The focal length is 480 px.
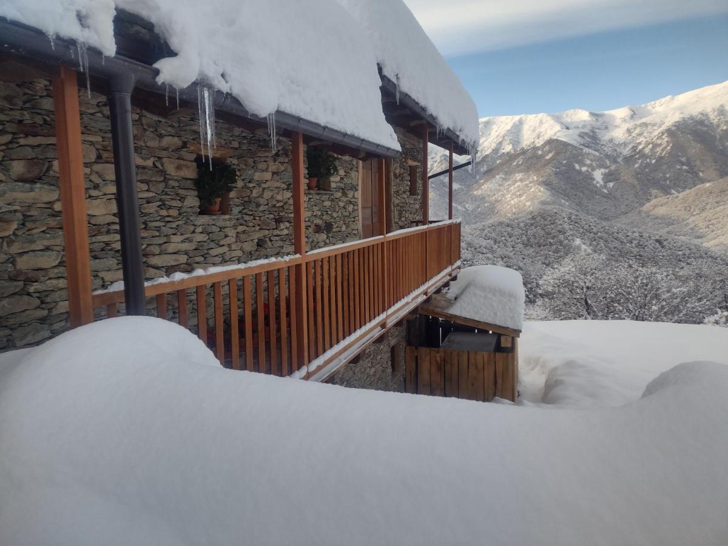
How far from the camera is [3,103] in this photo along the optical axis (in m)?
3.31

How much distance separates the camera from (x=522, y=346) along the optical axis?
14711 millimetres

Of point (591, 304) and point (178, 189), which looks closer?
point (178, 189)

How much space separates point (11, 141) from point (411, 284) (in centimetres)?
477

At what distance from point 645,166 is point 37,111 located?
60169mm

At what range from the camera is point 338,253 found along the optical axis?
173 inches

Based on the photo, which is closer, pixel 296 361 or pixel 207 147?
pixel 296 361

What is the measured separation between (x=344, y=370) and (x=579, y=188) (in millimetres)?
47716

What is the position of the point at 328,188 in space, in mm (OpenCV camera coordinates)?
(-520, -1231, 6980)

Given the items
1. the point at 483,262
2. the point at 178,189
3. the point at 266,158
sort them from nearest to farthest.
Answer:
the point at 178,189 → the point at 266,158 → the point at 483,262

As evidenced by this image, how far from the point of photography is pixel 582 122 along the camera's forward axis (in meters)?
66.2

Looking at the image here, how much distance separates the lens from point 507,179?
171 ft

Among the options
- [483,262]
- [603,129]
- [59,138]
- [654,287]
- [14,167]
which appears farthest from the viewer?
[603,129]

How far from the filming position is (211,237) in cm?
516

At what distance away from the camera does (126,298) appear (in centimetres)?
245

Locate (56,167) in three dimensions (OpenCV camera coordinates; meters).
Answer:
(-2.32, -0.79, 3.59)

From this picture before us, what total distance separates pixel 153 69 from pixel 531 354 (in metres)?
13.0

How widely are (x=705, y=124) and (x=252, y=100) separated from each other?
228ft

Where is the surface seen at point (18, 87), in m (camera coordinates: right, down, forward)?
(-2.43, -1.30, 3.34)

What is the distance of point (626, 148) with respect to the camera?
56.6 metres

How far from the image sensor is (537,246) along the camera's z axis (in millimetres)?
28219

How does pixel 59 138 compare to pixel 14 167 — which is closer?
pixel 59 138

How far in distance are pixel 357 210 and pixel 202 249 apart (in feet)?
11.7
